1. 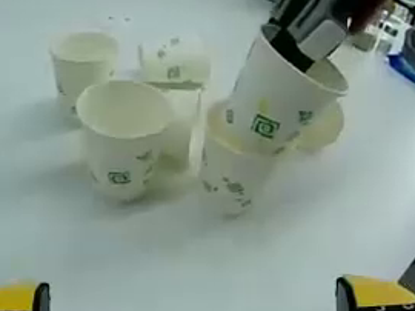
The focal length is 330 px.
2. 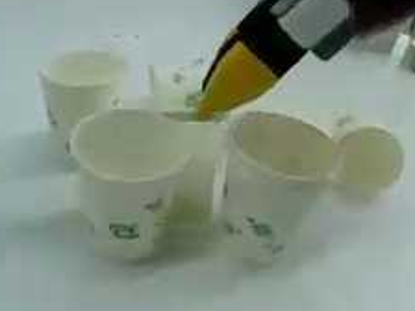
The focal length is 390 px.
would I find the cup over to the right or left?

left

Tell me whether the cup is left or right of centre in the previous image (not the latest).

left

